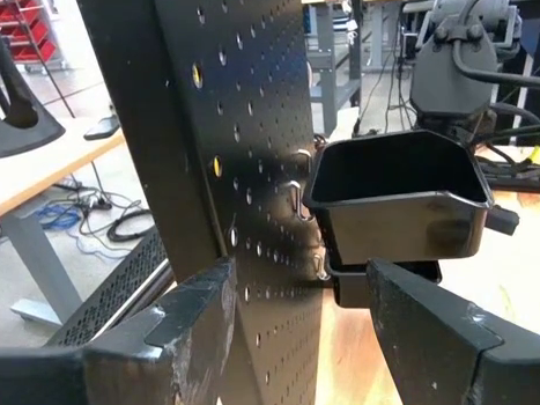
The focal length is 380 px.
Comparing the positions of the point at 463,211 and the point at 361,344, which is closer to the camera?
the point at 463,211

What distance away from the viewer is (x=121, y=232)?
218.8cm

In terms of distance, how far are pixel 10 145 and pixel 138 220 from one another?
126.8 centimetres

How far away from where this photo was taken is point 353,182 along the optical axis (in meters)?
0.309

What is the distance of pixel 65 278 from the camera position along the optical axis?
1.418m

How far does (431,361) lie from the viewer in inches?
2.78

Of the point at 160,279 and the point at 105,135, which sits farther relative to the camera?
the point at 105,135

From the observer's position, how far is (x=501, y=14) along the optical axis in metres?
0.326

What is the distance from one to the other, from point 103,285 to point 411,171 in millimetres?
771

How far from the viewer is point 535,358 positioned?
4.8 centimetres

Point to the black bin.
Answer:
[397, 193]

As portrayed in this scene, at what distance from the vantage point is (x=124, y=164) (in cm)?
307.8

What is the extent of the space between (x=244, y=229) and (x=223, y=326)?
6.9 cm

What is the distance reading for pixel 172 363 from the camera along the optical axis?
5.4 cm

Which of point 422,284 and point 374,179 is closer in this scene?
point 422,284

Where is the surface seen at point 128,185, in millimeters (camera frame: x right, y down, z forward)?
(-1020, -121, 2713)

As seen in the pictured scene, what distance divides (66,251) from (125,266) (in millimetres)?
1425

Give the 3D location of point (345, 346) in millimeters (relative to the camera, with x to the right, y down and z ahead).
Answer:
(85, 162, 418)
